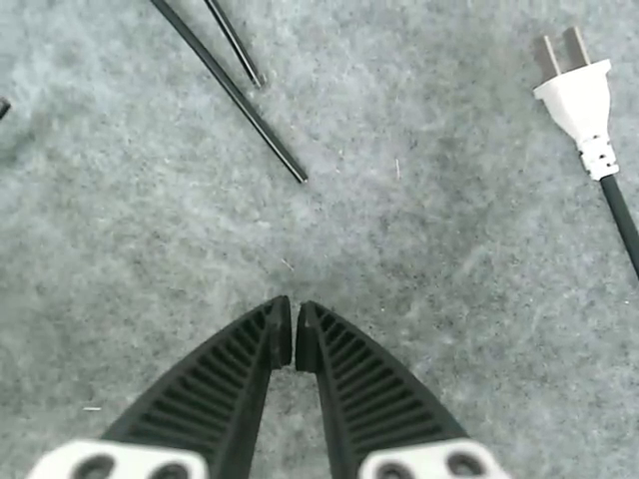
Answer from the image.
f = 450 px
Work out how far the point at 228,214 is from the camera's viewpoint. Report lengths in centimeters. 13.8
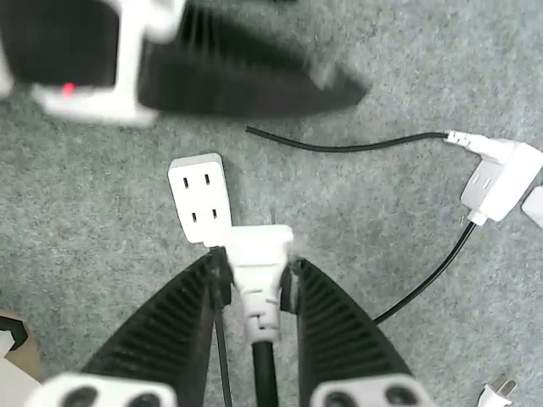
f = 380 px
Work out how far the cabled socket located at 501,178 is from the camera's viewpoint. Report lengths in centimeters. 23.6
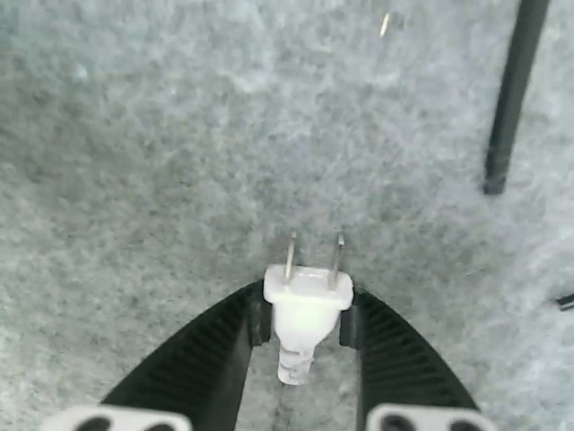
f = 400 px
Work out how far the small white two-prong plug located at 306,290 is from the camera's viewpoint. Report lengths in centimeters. 11.2
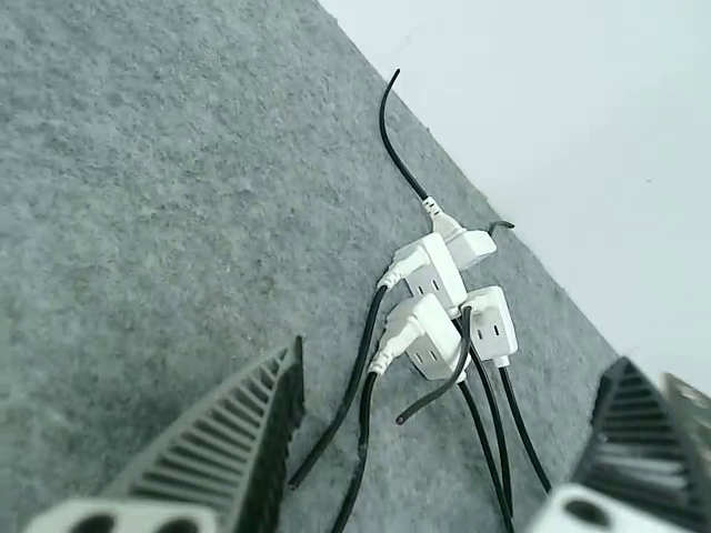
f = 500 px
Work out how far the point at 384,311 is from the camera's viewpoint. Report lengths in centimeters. 30.5
